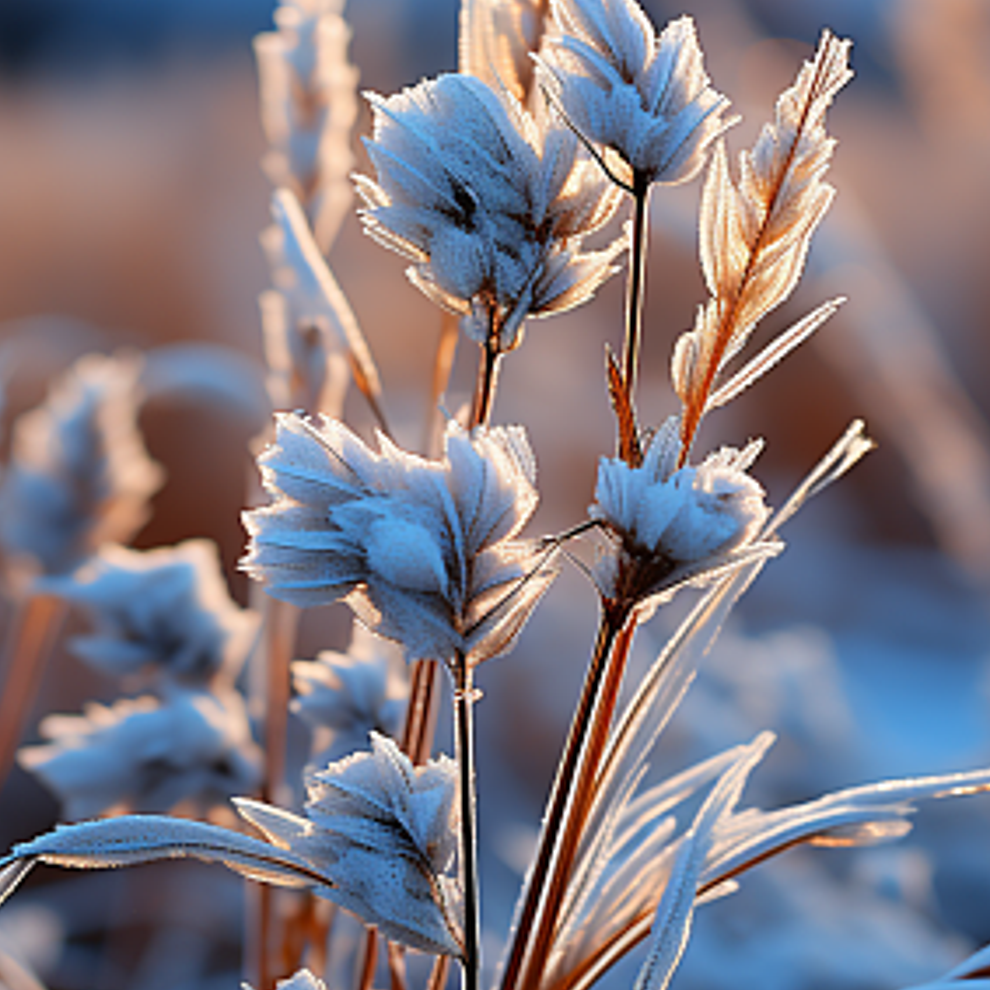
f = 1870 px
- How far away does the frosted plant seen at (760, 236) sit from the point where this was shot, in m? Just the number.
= 0.231
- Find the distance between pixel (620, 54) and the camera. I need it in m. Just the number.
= 0.227
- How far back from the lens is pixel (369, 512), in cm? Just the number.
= 21.5
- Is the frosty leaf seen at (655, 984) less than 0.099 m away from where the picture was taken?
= no
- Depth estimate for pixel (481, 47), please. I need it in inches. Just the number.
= 10.2
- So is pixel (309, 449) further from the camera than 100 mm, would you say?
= yes
